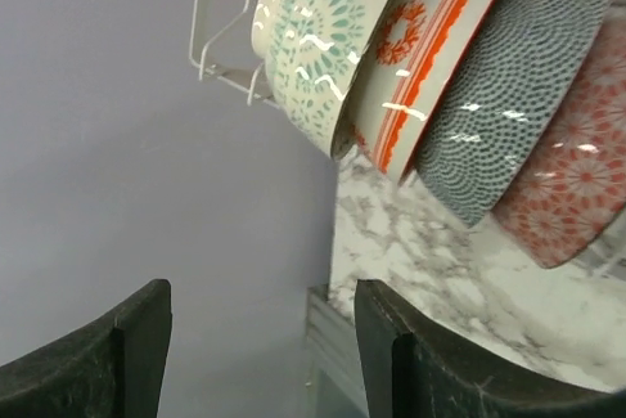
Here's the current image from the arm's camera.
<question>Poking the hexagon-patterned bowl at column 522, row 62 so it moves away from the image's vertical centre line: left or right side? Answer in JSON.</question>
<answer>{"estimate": "left"}</answer>
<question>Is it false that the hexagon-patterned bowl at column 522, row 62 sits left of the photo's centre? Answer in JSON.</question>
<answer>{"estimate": "yes"}</answer>
